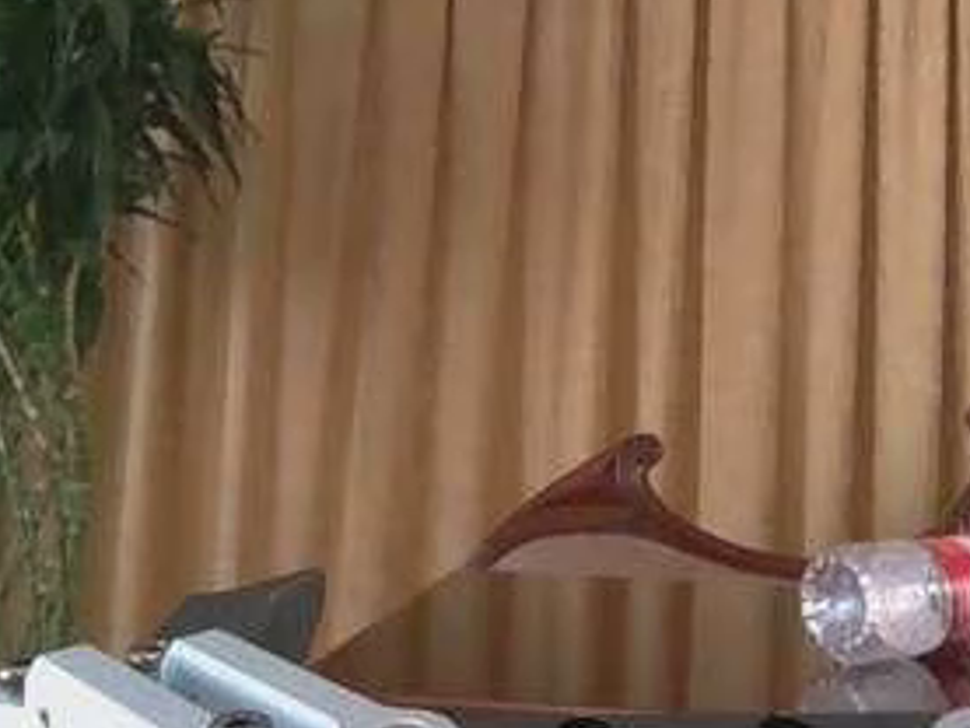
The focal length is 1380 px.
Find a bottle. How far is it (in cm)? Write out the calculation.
Position in the image: (884, 600)
Opposite edges: (898, 539), (911, 657)
Apparent span = √((911 − 898)² + (657 − 539)²) = 119 px
True span ≈ 6.8 cm
Depth = focal length × true span / apparent span = 1380 × 6.8 / 119 = 78.9 cm
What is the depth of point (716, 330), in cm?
273.4
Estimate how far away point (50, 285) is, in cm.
216.9
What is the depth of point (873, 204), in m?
2.747
